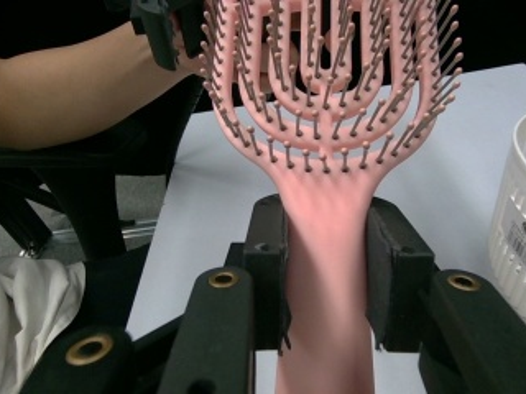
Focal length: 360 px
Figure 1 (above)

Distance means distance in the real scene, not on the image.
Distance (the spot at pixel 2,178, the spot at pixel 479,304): 135.1 cm
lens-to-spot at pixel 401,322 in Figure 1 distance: 7.1 cm
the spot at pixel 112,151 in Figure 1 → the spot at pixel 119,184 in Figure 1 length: 114.9 cm
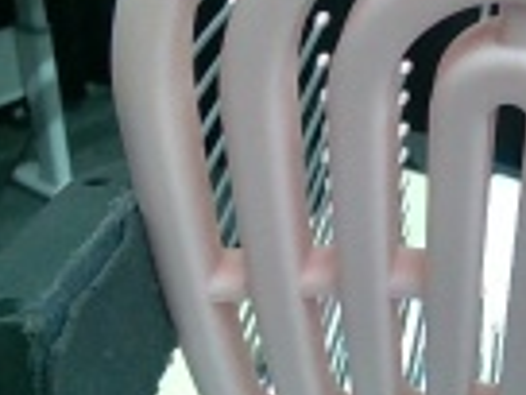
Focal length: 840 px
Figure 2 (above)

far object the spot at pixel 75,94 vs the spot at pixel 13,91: the spot at pixel 75,94
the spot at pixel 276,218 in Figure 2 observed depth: 8.3 cm
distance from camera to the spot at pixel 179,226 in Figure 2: 8.6 cm
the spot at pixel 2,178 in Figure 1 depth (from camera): 112.7 cm
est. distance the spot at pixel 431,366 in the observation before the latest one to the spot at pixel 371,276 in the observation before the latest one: 2.2 cm
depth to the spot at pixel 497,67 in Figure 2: 6.8 cm
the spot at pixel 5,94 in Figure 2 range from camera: 181.9 cm
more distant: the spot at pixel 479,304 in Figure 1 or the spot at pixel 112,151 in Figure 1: the spot at pixel 112,151 in Figure 1
